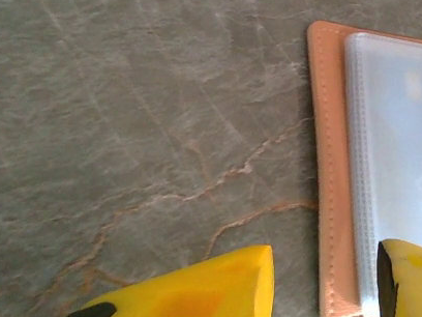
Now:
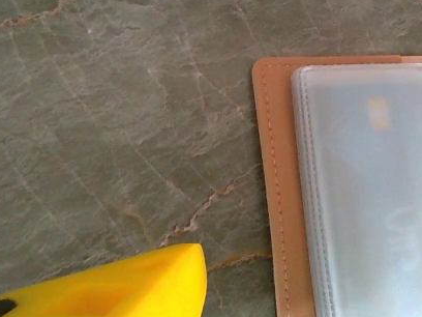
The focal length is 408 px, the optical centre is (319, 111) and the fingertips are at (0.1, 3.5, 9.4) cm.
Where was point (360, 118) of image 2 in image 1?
[400, 88]
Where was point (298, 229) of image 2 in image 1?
[343, 183]
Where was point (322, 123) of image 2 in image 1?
[371, 86]
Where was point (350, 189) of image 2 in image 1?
[391, 149]
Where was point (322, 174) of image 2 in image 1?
[370, 132]
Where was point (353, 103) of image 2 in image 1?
[395, 72]
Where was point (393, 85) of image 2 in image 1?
out of view
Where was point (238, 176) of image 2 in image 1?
[289, 127]
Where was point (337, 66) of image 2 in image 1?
[384, 37]
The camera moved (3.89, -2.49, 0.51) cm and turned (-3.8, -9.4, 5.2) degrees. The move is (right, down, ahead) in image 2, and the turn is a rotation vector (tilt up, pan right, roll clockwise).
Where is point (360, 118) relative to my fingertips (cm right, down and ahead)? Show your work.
In image 1: (400, 88)
Lens distortion: small
Corrected for the turn = (400, 88) rotated by (3.8, 9.4, -5.2) degrees = (469, 48)
Parallax in x = 469 - 360 = 109 px
Pixels from centre = 469 - 319 = 150 px
Depth = (focal length * move right - pixels from centre * move ahead) / parallax = (408 * 3.89 - 150 * 0.51) / 109 = (1587.12 - 76.5) / 109 = 1510.62 / 109 = 13.9 cm
Right of the camera = (x - centre x) * depth / focal length = (360 - 319) * 13.9 / 408 = 1.4 cm
Down from the camera = (y - centre y) * depth / focal length = (118 - 111) * 13.9 / 408 = 0.2 cm
From the fingertips = (right, down, depth) - fingertips = (1.4, 0.2, 13.9) - (0.1, 3.5, 9.4) = (1.3, -3.3, 4.5) cm
Between the fingers? no
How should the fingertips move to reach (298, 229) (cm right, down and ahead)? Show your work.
In image 1: (343, 183)
Lens distortion: small
Corrected for the turn = (343, 183) rotated by (3.8, 9.4, -5.2) degrees = (416, 151)
Parallax in x = 416 - 298 = 118 px
Pixels from centre = 416 - 319 = 97 px
Depth = (focal length * move right - pixels from centre * move ahead) / parallax = (408 * 3.89 - 97 * 0.51) / 118 = (1587.12 - 49.47) / 118 = 1537.65 / 118 = 13.0 cm
Right of the camera = (x - centre x) * depth / focal length = (298 - 319) * 13.0 / 408 = -0.7 cm
Down from the camera = (y - centre y) * depth / focal length = (229 - 111) * 13.0 / 408 = 3.8 cm
From the fingertips = (right, down, depth) - fingertips = (-0.7, 3.8, 13.0) - (0.1, 3.5, 9.4) = (-0.8, 0.3, 3.6) cm
Between the fingers? no
